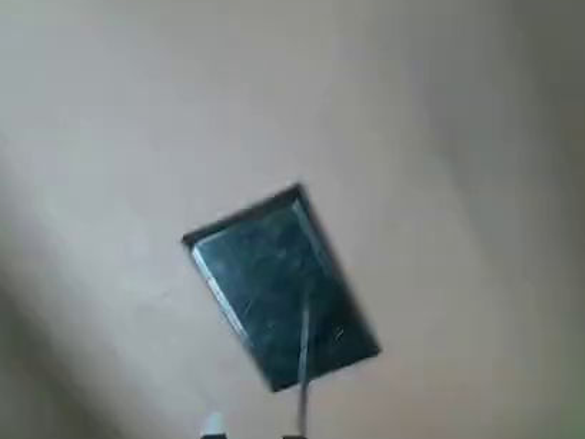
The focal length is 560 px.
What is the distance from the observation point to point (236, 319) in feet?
1.940

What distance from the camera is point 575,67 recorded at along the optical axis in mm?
501

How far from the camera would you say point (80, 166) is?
21.44 inches

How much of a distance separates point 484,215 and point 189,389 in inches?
14.77

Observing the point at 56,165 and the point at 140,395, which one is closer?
the point at 56,165

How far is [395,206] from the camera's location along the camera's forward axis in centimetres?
54.7

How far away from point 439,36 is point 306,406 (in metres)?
0.414

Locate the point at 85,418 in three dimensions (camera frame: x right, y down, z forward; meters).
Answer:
(-0.250, 0.239, 0.643)

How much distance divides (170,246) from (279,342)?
0.153m

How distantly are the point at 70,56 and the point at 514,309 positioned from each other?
503 millimetres

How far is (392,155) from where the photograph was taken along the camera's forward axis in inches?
20.91

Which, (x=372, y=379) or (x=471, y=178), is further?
(x=372, y=379)

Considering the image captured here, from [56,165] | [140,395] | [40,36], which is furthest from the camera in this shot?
[140,395]

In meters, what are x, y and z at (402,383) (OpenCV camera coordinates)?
(0.124, 0.186, 0.614)

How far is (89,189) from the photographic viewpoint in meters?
0.552

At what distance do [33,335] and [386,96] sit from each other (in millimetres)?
456

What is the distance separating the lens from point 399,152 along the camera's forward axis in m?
0.530

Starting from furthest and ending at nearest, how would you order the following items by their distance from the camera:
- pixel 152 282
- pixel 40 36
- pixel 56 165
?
pixel 152 282, pixel 56 165, pixel 40 36

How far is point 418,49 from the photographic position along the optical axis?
501mm

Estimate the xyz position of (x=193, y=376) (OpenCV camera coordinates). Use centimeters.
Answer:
(-11.3, 18.0, 61.9)

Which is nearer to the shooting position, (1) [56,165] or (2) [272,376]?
(1) [56,165]

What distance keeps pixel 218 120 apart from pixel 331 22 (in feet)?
0.437

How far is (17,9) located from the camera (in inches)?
19.72
